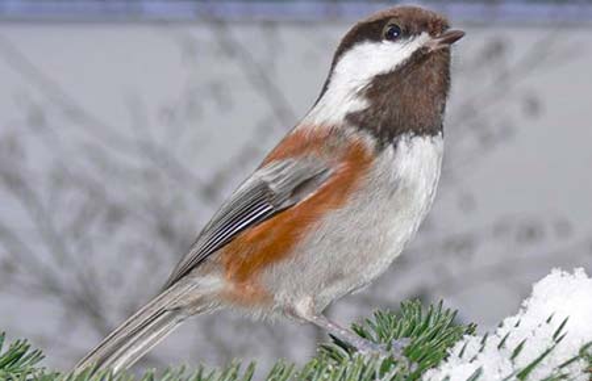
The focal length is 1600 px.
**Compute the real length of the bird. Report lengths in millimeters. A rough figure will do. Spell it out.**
One hundred fourteen millimetres

